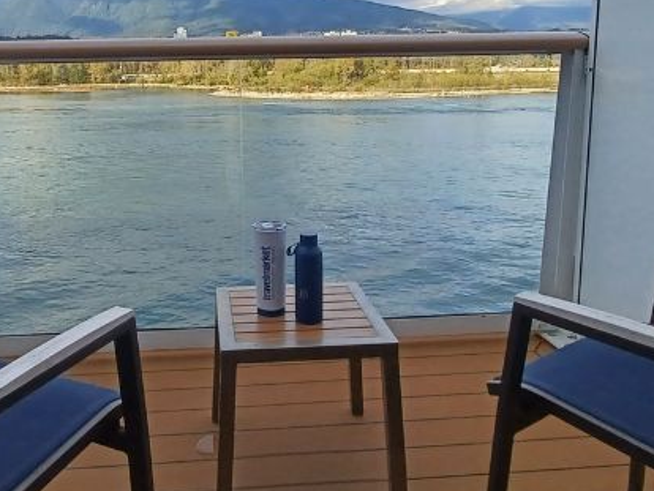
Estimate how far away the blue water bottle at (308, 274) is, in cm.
171.1
